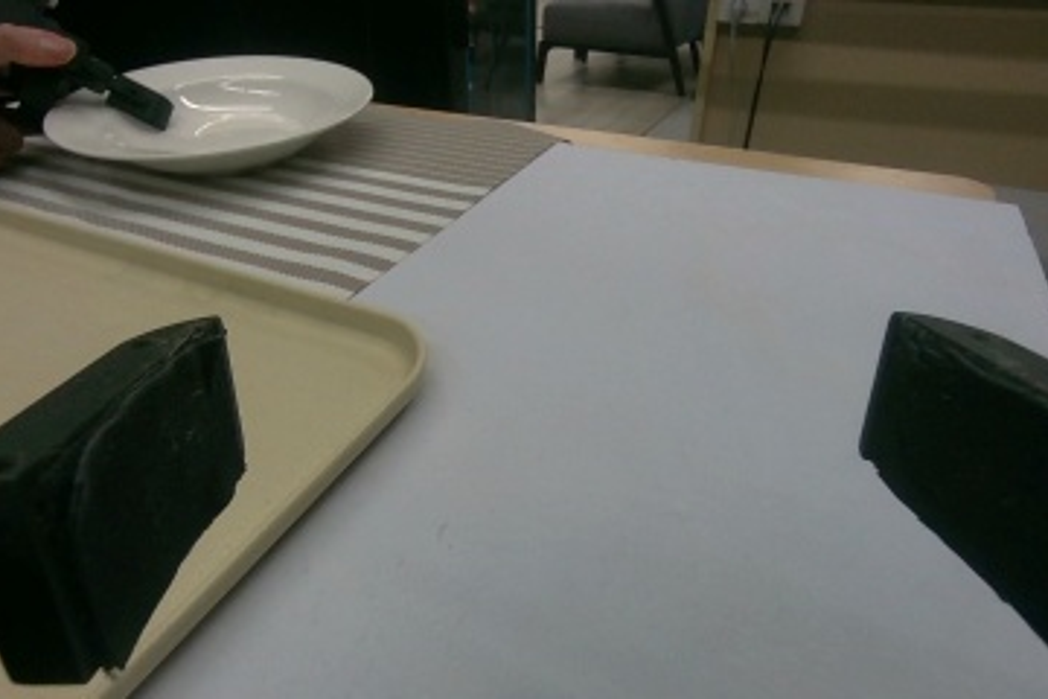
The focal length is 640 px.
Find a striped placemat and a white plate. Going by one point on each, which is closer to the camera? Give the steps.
Striped placemat: pixel (315, 219), depth ≈ 36.3 cm
White plate: pixel (254, 103), depth ≈ 50.7 cm
Comparison: 36.3 < 50.7
Answer: striped placemat
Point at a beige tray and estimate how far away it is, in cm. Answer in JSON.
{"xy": [27, 289], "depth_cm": 29.8}
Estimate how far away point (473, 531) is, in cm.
18.6
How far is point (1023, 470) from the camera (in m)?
0.068
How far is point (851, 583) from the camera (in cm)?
16.7
